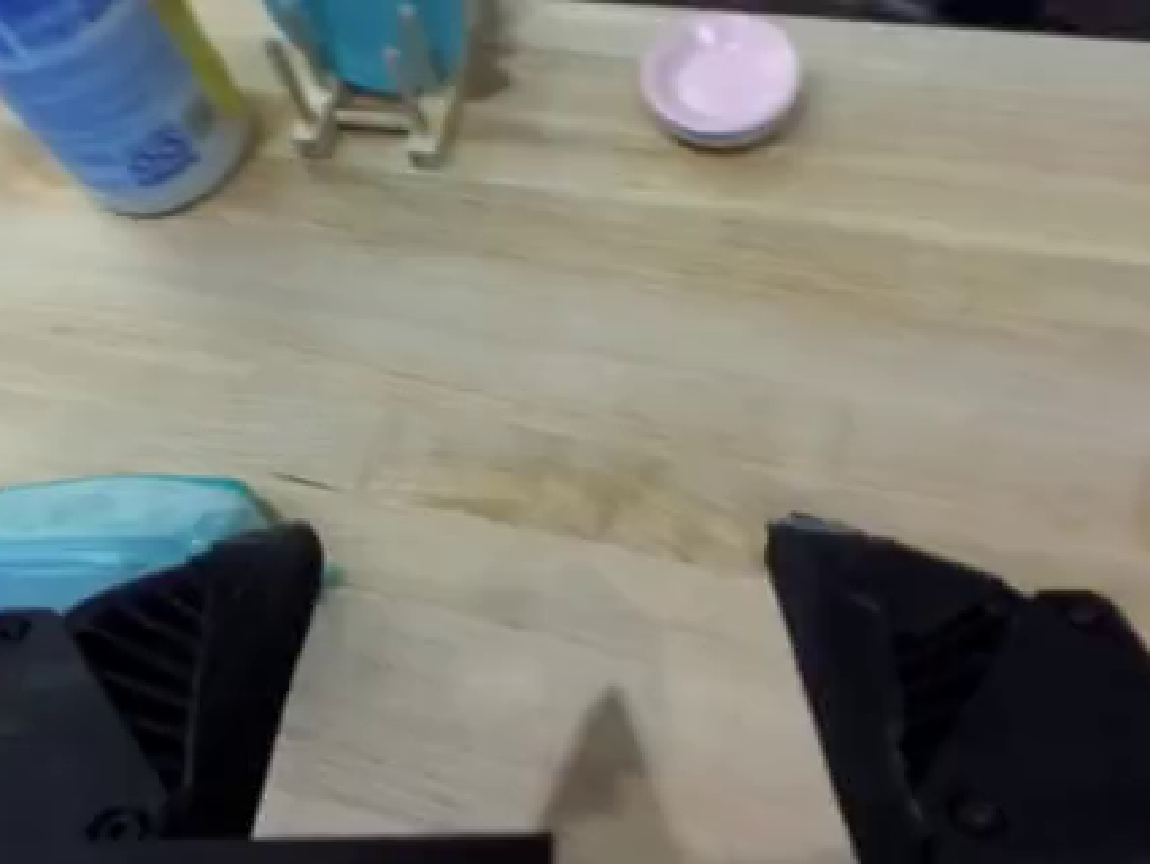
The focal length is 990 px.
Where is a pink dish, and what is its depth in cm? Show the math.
Location: (722, 68)
Edge pixels: (641, 76), (797, 76)
Apparent size = 797 - 641 = 156 px
True size ≈ 7.9 cm
Depth = focal length · true size / apparent size = 990 · 7.9 / 156 = 50.1 cm
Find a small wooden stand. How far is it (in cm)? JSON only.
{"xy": [330, 106], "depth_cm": 54.5}
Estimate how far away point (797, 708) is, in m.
0.402
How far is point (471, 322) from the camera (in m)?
0.496
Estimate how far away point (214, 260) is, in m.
0.538
